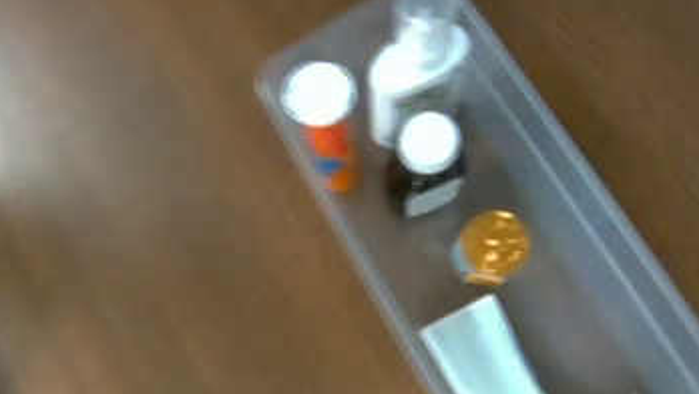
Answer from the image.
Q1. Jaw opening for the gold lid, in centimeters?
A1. 4 cm

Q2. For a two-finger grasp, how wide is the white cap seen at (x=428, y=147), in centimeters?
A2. 3 cm

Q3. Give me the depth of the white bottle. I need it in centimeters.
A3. 37 cm

